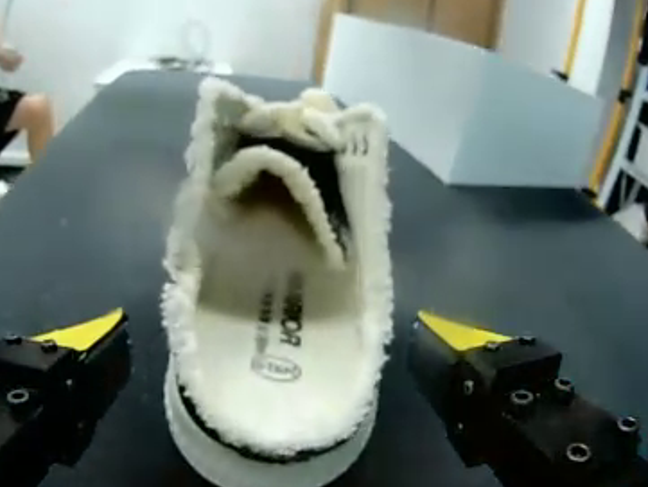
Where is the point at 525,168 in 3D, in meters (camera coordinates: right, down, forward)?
(0.248, -0.081, 0.412)

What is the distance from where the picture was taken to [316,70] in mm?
1403

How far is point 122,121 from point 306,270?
0.31 meters

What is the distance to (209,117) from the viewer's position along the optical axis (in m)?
0.13

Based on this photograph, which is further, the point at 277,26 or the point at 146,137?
the point at 277,26

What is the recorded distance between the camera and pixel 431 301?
0.22 m

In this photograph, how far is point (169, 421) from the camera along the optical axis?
0.12 meters

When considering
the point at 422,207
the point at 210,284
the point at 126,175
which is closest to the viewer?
the point at 210,284

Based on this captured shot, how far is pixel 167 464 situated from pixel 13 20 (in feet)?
5.79

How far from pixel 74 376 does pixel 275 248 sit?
0.12 metres

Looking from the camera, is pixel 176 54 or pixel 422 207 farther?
pixel 176 54

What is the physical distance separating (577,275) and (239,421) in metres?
0.30

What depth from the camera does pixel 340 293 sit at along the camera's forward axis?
0.16 m

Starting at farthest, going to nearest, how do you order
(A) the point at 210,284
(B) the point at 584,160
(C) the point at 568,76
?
(C) the point at 568,76, (B) the point at 584,160, (A) the point at 210,284

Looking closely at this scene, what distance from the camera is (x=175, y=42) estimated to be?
124.5cm

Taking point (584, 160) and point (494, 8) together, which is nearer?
point (584, 160)

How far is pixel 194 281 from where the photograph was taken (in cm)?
11.8

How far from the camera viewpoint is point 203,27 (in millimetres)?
1240

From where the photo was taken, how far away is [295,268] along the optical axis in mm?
175

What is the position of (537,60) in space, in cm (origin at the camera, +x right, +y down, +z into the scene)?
(92.5, -70.7, 127.4)

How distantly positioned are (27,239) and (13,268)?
0.093 ft

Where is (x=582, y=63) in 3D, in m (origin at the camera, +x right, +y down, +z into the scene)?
(1.031, -0.622, 1.097)

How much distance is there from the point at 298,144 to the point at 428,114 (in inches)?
9.22
